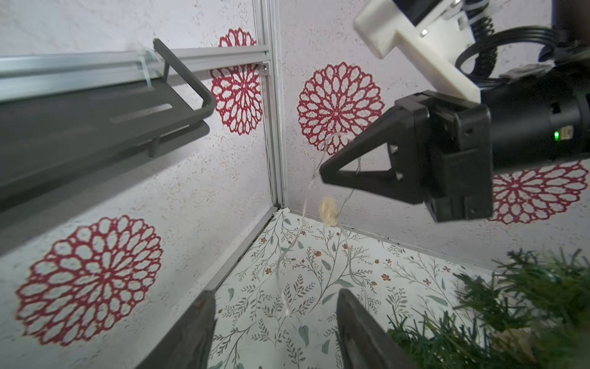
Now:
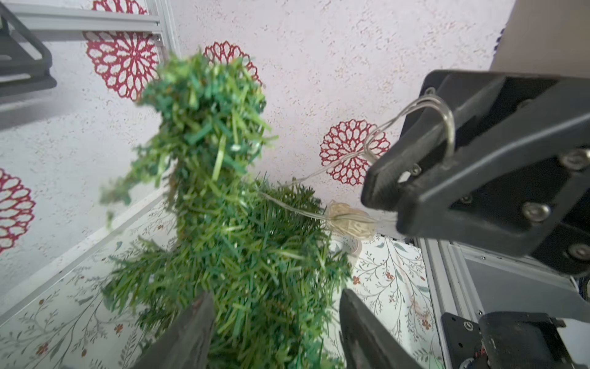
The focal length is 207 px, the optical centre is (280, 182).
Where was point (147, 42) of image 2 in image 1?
[253, 73]
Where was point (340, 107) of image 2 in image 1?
hidden
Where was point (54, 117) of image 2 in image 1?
[183, 160]
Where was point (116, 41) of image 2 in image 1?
[232, 76]
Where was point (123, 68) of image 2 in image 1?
[235, 102]
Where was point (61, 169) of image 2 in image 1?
[183, 213]
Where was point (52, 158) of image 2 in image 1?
[178, 202]
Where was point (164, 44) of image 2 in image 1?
[270, 73]
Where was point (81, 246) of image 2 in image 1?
[192, 290]
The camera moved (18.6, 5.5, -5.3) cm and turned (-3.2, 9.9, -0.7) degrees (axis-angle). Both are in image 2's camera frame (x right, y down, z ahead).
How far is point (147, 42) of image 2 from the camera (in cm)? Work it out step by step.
Match in image 1: (253, 73)
Lens distortion: small, but non-square pixels can throw off triangulation
Depth by eye ≈ 49.6 cm
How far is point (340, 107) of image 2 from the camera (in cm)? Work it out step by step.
Match in image 1: hidden, so can't triangulate
Depth by eye ≈ 48.4 cm
